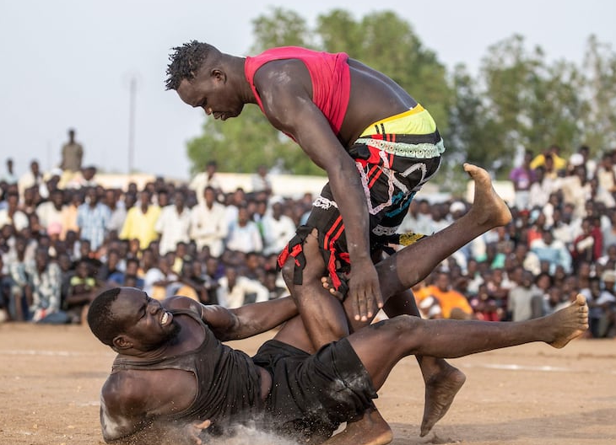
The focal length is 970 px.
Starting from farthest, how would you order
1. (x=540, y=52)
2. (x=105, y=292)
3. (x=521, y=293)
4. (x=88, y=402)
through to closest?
(x=540, y=52), (x=521, y=293), (x=88, y=402), (x=105, y=292)

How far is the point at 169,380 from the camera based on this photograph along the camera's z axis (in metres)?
4.57

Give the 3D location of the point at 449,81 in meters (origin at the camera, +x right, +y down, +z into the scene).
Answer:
(7.03, -7.03, 48.35)

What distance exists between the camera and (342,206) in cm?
454

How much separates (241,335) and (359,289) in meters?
1.05

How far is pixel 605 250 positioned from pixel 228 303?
19.1 feet

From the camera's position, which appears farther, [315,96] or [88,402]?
[88,402]

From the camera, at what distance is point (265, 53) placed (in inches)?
194

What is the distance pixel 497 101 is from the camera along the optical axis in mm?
45136

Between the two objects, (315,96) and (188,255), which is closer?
(315,96)

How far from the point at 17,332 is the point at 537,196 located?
27.9 ft

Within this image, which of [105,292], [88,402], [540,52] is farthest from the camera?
[540,52]

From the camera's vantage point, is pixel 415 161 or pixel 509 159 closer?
pixel 415 161

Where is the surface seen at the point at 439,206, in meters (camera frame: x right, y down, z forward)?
(2.13, -0.27, 15.76)

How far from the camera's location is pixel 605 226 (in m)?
15.1

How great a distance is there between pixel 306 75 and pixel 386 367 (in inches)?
58.3

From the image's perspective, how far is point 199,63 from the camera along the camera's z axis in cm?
491

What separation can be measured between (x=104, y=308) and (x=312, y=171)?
37766mm

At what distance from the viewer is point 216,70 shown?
490 cm

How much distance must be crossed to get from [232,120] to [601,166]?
29.8 m

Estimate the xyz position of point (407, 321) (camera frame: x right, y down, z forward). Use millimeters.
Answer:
(489, 485, 4755)

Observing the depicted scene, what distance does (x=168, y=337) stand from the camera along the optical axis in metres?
4.63

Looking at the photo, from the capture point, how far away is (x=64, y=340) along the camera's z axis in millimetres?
11771
